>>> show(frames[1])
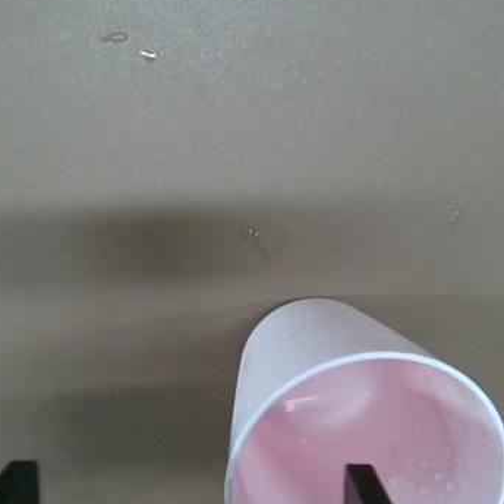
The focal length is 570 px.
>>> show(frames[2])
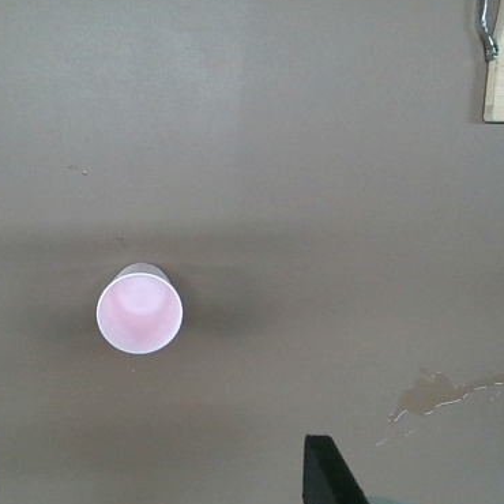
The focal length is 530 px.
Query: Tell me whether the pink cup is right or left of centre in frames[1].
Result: right
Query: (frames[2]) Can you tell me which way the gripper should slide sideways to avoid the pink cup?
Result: right
